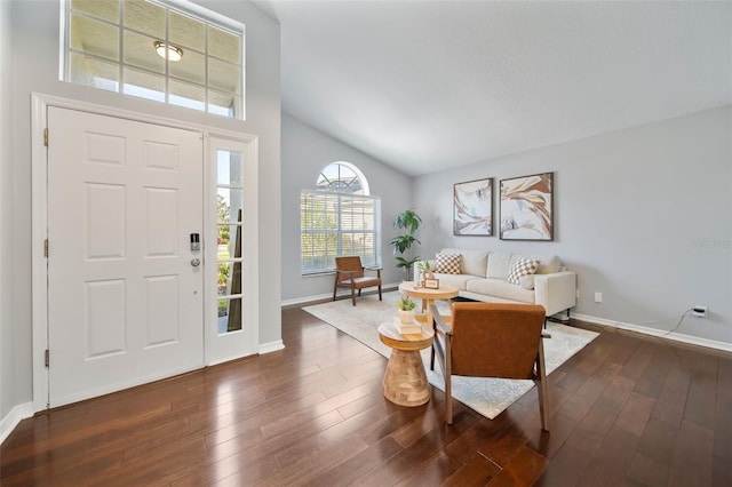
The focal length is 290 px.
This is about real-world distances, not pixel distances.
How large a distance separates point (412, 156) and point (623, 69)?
3.10 meters

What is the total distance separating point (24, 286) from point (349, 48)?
3390 millimetres

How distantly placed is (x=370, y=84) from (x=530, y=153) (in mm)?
2644

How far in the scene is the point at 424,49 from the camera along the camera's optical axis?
2.86 m

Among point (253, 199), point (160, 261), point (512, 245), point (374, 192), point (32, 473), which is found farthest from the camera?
point (374, 192)

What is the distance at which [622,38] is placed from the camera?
7.59 ft

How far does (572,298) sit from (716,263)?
1.32 metres

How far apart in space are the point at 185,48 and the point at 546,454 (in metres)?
3.93

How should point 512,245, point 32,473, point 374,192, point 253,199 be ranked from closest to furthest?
point 32,473 < point 253,199 < point 512,245 < point 374,192

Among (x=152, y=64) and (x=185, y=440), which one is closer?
(x=185, y=440)

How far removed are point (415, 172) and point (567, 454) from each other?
5232 millimetres

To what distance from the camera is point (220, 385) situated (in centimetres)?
222

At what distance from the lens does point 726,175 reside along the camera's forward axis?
2.87m

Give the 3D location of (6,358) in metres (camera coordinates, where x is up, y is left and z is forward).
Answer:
(-0.70, 2.19, 1.75)

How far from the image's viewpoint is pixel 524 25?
7.79ft

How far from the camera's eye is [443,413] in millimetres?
1897

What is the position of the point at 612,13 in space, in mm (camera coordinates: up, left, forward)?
(1713, -1832, 2131)

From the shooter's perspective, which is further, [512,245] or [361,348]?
[512,245]

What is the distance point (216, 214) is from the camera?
255 centimetres

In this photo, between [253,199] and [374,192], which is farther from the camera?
[374,192]

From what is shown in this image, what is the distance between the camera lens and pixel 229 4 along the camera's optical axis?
8.57 feet

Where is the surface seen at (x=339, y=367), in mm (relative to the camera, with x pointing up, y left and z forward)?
(-1096, 237, 2531)

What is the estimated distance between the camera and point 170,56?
2414mm
